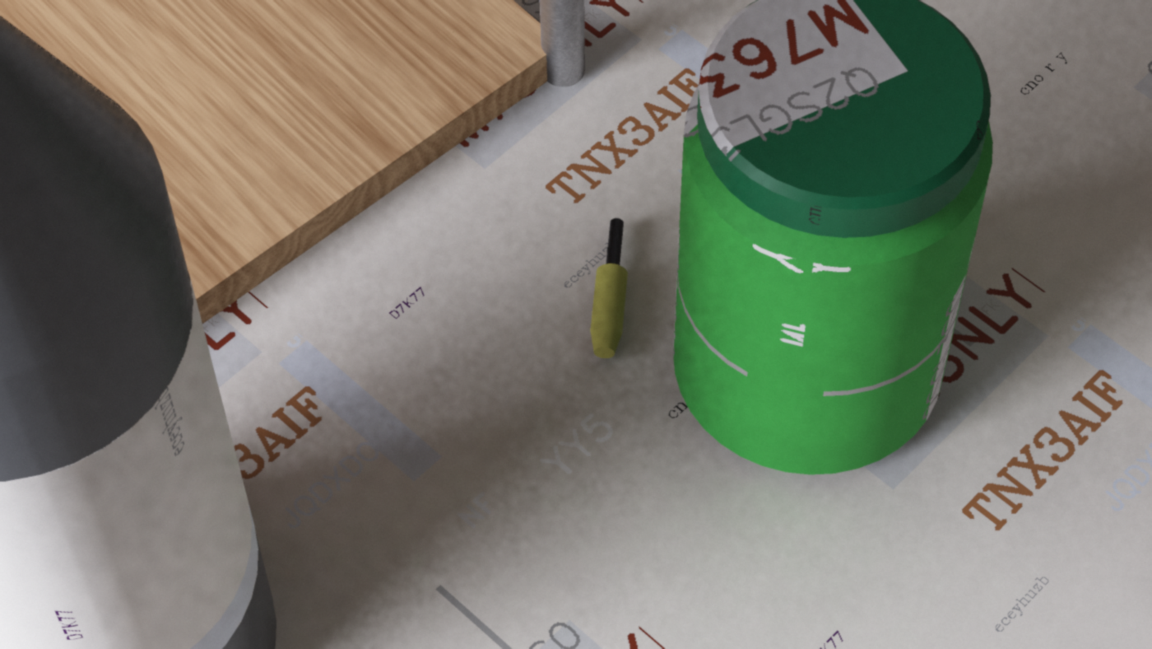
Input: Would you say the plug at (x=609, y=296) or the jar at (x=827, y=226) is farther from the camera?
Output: plug
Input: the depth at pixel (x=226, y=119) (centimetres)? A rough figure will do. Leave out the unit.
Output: 69
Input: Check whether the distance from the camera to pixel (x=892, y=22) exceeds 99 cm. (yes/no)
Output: No
